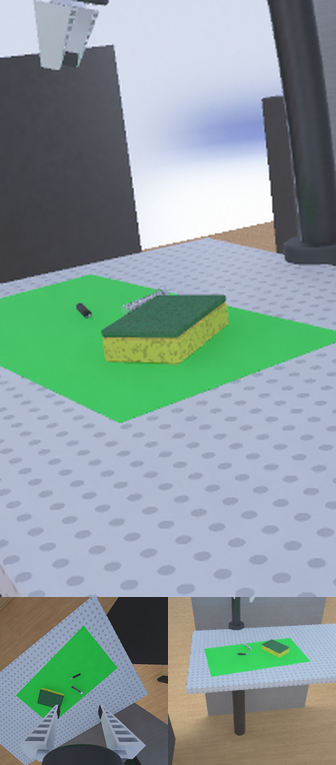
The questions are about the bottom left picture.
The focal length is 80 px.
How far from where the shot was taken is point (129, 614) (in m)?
0.57

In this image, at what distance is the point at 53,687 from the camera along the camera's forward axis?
376 mm

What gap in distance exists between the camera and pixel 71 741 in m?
0.73

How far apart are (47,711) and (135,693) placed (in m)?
0.46

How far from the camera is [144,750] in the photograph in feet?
1.48

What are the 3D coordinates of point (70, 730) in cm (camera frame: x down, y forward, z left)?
(27.6, 44.2, 7.9)

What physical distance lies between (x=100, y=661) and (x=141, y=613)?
41.4 cm

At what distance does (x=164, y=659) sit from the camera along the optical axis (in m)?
0.57

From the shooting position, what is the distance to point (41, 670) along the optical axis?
0.35 metres

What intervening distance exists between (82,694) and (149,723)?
1.560ft

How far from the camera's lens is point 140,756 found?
0.44 meters

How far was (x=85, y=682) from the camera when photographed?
15.35 inches

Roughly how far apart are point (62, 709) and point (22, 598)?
1.54 meters

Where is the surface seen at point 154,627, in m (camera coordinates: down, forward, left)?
(-0.299, 0.500, -0.385)

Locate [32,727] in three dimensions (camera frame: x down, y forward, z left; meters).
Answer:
(0.257, 0.411, 0.290)

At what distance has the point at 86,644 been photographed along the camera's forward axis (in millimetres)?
352
